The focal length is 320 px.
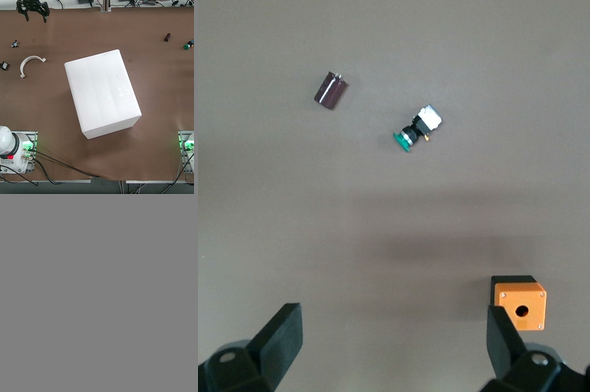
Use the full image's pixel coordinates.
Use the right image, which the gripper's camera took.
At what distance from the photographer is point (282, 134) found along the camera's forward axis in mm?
546

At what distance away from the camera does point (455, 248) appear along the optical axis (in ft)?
1.83

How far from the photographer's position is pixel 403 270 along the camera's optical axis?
1.880 ft

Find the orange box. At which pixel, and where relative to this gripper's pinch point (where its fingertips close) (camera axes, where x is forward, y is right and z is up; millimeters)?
[521, 303], offset (339, 207, -116)

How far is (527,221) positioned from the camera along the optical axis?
53.8cm

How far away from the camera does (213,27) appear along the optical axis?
524 millimetres

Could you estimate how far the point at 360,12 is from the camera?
500 millimetres

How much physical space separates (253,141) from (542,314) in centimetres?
56.6

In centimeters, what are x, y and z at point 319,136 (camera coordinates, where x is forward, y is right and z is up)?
(54.1, -12.5, 9.9)

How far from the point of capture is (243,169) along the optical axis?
1.845 feet

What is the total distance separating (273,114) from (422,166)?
0.26 m

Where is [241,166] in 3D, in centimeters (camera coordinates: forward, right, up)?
(56.2, -26.2, 5.1)

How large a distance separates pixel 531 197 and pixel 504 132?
4.80 inches

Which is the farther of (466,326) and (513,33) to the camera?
(466,326)

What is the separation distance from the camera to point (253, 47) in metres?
0.52

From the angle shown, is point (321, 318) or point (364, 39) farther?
point (321, 318)

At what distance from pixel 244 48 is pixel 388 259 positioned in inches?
16.68

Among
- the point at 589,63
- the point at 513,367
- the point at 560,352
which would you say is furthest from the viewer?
the point at 560,352
